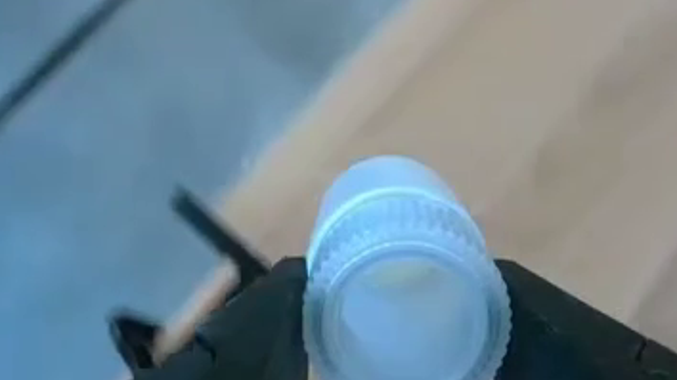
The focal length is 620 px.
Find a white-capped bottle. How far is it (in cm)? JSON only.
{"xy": [404, 293], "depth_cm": 9.2}
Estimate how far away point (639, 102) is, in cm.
31.2
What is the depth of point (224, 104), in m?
1.620
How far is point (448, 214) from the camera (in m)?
0.096
